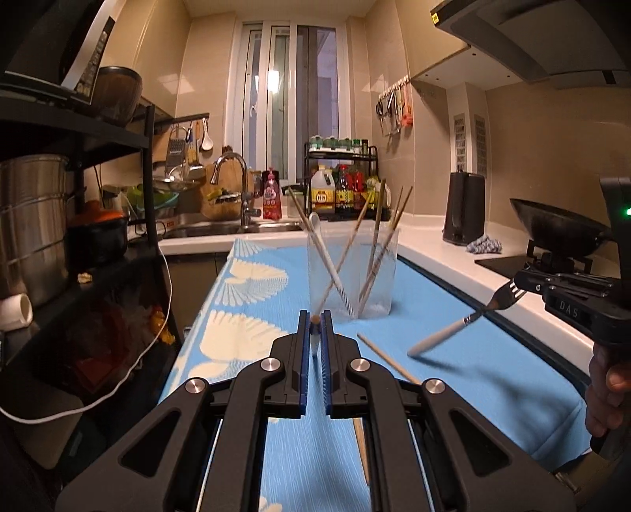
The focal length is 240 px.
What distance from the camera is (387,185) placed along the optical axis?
121.1 centimetres

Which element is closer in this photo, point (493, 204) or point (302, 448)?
point (302, 448)

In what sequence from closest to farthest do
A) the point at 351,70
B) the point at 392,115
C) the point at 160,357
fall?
the point at 160,357 < the point at 392,115 < the point at 351,70

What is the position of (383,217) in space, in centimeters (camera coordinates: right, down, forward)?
(34.2, -19.6, 119.2)

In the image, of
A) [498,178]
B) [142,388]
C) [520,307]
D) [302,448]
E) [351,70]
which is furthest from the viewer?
[351,70]

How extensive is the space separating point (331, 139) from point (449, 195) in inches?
28.78

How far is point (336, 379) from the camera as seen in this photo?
0.070 m

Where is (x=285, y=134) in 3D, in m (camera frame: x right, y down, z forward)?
(-0.190, -0.752, 1.347)

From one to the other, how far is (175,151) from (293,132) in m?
0.717

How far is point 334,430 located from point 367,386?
0.183 metres

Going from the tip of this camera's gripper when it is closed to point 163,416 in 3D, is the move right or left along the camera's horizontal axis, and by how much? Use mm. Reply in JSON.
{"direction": "left", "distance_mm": 40}

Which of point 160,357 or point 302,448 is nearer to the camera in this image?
point 302,448

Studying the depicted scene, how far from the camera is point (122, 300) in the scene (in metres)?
0.666

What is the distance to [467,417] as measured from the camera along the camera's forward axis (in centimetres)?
4.4

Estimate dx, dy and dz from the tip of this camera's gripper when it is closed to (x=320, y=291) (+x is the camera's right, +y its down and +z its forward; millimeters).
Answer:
(7, 21, 257)

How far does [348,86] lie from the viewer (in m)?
1.279

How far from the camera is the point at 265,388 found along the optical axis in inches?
2.60

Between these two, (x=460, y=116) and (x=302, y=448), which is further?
(x=460, y=116)

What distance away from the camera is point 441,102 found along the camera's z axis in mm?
880

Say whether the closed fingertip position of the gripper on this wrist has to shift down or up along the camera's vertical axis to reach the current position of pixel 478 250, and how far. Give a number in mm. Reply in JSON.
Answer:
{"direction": "up", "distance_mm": 53}

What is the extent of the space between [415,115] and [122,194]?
1375 mm

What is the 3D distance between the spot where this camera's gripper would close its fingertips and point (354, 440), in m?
0.152

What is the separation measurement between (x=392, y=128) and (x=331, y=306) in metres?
1.067

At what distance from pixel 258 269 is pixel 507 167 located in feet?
3.596

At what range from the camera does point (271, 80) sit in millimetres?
1231

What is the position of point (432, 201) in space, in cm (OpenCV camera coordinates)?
(53.2, -25.5, 100.7)

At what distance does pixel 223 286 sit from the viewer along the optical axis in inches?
19.58
